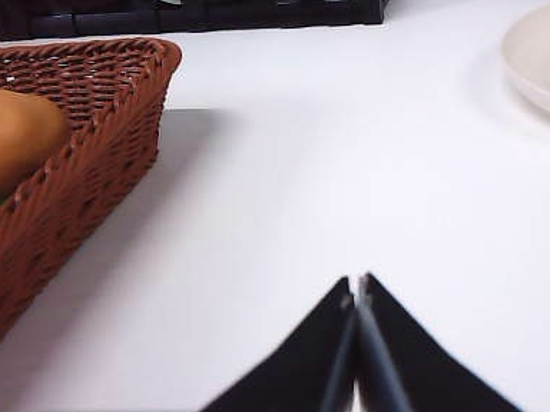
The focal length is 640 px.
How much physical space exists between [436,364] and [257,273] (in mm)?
229

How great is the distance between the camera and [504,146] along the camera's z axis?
364 mm

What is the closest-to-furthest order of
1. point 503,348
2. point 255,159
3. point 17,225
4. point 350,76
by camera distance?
1. point 503,348
2. point 17,225
3. point 255,159
4. point 350,76

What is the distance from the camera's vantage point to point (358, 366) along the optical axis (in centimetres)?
11.8

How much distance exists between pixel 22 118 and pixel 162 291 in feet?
0.40

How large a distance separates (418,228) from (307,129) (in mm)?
136

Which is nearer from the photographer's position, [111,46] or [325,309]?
[325,309]

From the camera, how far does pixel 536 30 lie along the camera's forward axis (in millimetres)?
436

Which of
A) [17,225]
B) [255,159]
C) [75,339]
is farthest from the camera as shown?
[255,159]

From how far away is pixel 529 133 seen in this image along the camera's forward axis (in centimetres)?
36.8

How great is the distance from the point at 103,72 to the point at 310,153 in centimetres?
14.4

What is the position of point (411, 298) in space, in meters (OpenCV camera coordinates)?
(0.060, 0.041, 0.282)

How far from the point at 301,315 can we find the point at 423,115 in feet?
0.61

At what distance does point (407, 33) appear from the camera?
0.53 metres

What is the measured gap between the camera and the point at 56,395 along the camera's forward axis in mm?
284

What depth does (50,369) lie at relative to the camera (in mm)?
296

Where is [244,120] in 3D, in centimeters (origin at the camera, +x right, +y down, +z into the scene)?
(-2.2, -6.0, 45.7)

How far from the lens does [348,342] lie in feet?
0.35

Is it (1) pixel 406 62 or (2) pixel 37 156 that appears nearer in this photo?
(2) pixel 37 156

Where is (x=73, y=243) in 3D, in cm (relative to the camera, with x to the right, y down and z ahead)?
(-10.3, 1.9, 35.3)

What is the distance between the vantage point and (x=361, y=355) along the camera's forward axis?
0.12 metres

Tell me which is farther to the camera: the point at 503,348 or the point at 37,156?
the point at 37,156

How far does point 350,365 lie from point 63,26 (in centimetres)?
64.5
